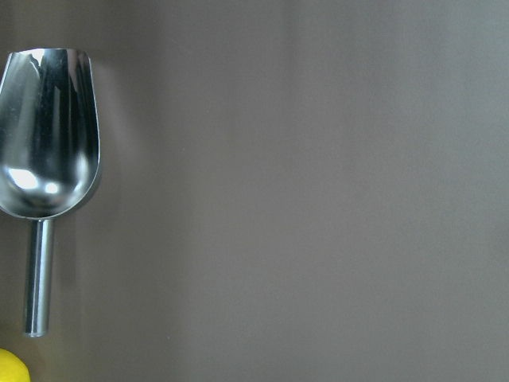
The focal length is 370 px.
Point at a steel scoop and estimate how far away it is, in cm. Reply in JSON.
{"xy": [48, 115], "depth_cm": 31.4}
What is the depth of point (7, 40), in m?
0.326
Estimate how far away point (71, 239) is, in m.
0.346
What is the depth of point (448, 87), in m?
0.329
